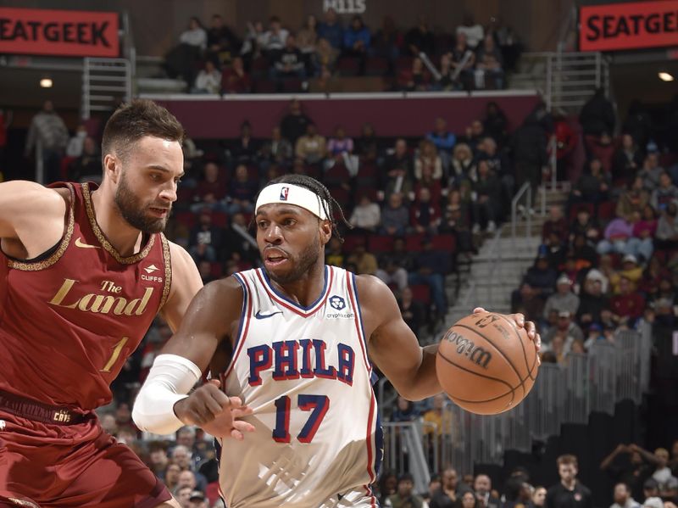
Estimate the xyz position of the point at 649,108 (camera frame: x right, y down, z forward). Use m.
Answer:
(6.52, -3.04, 24.41)

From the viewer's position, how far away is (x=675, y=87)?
947 inches

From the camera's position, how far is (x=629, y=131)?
19.9m

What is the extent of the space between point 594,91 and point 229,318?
59.5 ft

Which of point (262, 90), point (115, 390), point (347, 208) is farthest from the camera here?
point (262, 90)

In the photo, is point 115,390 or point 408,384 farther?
point 115,390

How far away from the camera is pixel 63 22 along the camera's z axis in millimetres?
22125

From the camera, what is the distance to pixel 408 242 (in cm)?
1770

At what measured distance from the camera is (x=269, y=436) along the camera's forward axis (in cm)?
474

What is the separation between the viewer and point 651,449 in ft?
48.8

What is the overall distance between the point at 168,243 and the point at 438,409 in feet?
29.6

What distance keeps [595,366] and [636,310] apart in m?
1.56

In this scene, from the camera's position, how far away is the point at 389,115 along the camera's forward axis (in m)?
22.1

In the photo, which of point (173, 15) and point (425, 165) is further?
point (173, 15)

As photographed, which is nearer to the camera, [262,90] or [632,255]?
[632,255]

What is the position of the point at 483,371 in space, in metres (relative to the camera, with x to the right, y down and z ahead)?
(0.60, 0.49, 4.82)

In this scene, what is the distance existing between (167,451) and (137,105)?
8678mm

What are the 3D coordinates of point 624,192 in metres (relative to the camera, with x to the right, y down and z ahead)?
(4.29, -0.92, 17.50)

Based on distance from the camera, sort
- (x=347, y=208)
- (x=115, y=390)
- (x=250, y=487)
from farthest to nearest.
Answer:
(x=347, y=208) > (x=115, y=390) > (x=250, y=487)

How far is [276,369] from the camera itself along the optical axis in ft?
15.6

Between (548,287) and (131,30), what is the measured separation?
12.1 m

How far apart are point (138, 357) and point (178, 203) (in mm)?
3876

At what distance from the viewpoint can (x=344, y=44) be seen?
2308cm
